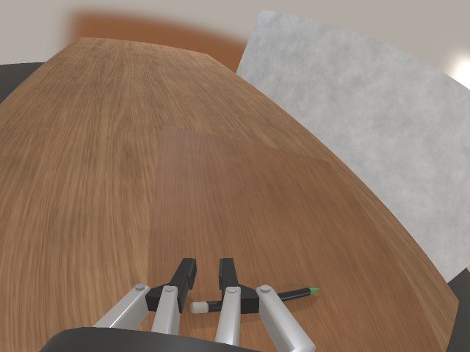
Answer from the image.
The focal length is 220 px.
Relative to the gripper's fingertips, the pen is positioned 0.2 in to the right, 0.9 in down and 0.5 in back.
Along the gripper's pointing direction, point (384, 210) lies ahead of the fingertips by 7.0 in.
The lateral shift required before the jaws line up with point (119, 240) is 2.5 in to the left.
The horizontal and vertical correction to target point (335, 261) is 4.6 in to the right and 1.3 in down.
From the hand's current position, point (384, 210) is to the right.
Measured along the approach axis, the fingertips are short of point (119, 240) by 0.3 in.
